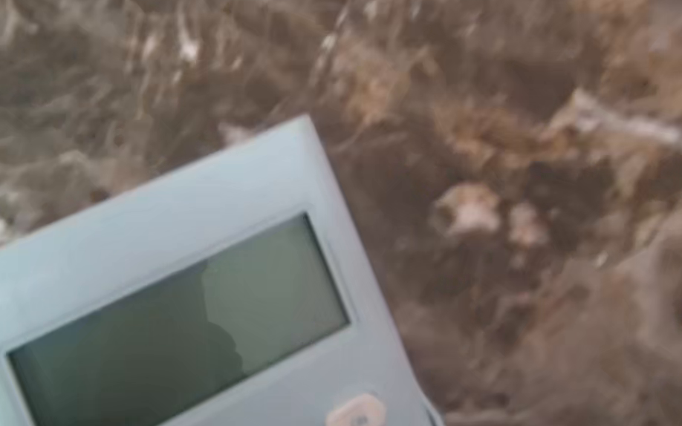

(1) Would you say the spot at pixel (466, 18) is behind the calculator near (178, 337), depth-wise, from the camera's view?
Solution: Yep.
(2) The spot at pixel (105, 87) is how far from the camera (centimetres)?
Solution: 10
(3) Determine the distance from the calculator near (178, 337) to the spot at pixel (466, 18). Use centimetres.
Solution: 10
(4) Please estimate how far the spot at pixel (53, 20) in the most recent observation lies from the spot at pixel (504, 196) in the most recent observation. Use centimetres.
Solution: 11
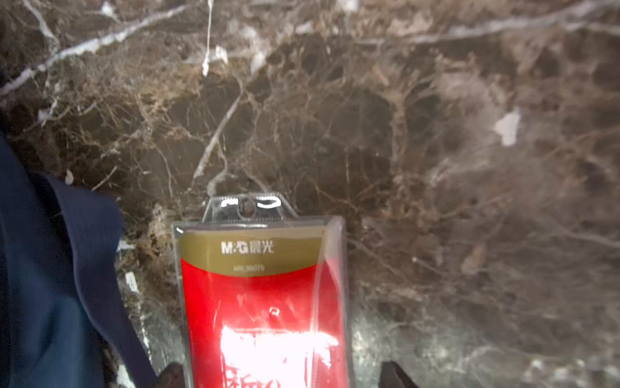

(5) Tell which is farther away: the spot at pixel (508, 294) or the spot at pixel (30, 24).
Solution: spot at pixel (30, 24)
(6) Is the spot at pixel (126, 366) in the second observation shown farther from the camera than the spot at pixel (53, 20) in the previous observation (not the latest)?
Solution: Yep.
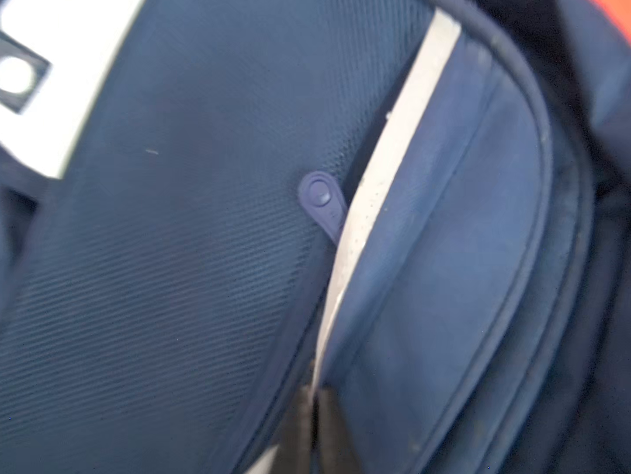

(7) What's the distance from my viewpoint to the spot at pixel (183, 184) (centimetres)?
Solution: 10
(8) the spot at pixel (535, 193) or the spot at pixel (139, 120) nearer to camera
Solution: spot at pixel (535, 193)
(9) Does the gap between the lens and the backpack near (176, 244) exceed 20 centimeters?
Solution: Nope.
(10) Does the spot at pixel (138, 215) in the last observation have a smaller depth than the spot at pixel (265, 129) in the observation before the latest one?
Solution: Yep.
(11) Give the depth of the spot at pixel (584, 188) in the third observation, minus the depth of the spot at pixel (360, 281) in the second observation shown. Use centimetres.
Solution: -4
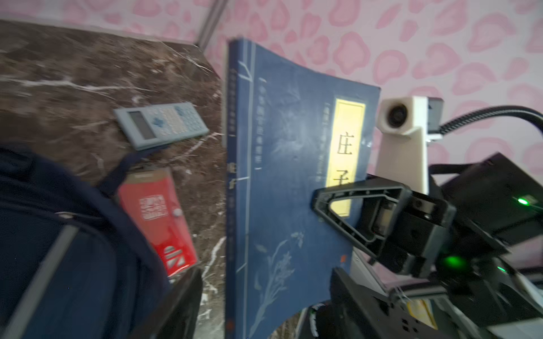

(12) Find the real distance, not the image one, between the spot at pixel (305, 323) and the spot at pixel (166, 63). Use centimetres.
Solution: 65
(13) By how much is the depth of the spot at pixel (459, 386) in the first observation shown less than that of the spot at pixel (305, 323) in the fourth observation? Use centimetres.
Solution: 26
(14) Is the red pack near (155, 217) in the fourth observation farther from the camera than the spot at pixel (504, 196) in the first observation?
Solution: Yep.
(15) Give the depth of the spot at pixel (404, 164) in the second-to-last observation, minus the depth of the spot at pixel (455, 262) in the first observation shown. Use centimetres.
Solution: -4
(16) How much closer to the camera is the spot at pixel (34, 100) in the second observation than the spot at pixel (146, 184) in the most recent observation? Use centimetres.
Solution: 17
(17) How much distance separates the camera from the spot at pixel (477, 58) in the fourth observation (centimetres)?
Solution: 38
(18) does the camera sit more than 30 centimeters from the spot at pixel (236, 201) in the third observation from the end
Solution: Nope.
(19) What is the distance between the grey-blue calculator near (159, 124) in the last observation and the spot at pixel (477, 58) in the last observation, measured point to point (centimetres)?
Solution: 65
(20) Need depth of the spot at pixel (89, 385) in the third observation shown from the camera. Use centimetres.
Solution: 11
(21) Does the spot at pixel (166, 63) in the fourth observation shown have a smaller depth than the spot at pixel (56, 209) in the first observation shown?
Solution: Nope.
